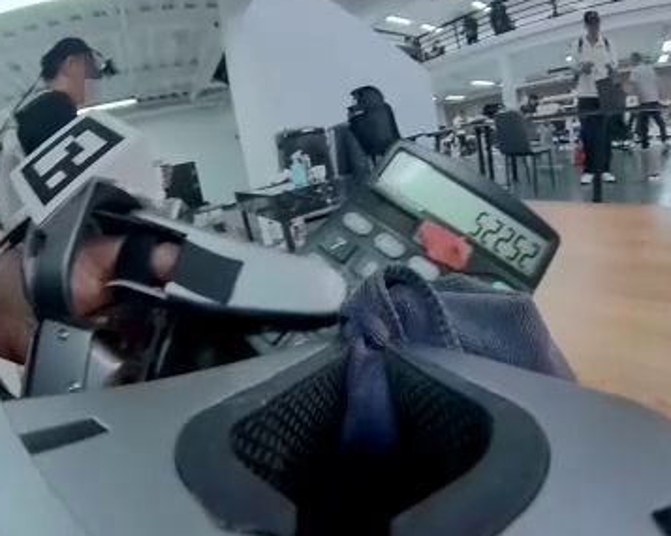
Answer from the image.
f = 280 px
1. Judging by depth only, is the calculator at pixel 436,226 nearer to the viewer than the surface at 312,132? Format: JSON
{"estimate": true}
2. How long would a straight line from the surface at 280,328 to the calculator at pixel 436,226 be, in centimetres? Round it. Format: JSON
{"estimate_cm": 10}
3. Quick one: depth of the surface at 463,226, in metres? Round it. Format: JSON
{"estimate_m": 0.15}
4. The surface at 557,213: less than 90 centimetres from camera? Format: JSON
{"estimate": true}
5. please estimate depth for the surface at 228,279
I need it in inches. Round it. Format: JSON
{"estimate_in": 4}
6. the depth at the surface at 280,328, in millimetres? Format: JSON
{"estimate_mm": 124}
